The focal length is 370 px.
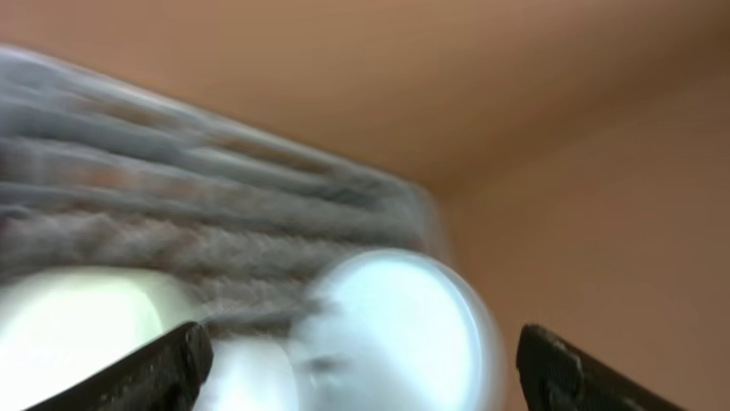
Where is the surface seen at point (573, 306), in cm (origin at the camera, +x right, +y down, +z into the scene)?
(28.4, 13.6, 49.1)

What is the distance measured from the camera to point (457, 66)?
0.35 m

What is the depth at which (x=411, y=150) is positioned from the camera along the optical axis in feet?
1.52

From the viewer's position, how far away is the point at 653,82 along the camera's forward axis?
0.43 meters

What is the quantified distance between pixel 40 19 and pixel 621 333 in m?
0.62

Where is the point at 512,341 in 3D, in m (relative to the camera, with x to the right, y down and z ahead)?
(0.218, 0.198, 0.530)

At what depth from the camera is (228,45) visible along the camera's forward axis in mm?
268

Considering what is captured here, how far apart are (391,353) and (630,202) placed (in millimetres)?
363

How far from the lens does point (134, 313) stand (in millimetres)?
226

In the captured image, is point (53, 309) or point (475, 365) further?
point (475, 365)

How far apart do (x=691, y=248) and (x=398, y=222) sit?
0.35 m

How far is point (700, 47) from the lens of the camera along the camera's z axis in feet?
1.29

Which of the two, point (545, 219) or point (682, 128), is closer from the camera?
point (682, 128)

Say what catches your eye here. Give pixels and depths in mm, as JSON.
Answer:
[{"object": "plate", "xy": [399, 331], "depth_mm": 357}]

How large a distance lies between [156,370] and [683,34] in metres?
0.52

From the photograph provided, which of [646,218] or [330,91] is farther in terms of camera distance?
[646,218]

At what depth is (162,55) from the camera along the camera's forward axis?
0.26 meters

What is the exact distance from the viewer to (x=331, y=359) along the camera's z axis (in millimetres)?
361
